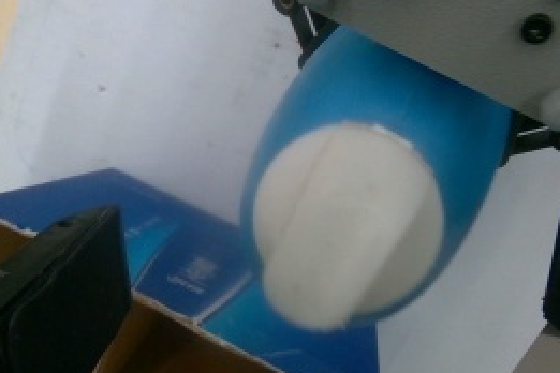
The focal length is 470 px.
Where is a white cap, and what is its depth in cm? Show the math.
Location: (348, 215)
Endpoints: (255, 242), (441, 207)
Apparent size = sqrt((441 - 255)^2 + (242 - 207)^2) = 189 px
True size: about 3.6 cm
Distance from the camera = focal length * true size / apparent size = 470 * 3.6 / 189 = 9.0 cm
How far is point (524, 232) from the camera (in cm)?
36.4
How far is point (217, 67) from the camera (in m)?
0.37
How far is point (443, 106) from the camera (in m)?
0.10
